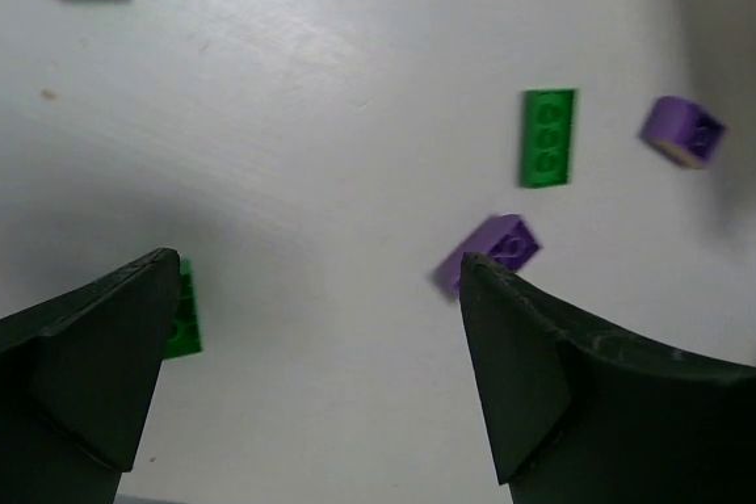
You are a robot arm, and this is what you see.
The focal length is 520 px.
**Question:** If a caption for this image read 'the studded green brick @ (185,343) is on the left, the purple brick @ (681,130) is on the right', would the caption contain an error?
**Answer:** No

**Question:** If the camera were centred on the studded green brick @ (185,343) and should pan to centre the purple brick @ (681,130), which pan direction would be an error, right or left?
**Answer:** Left

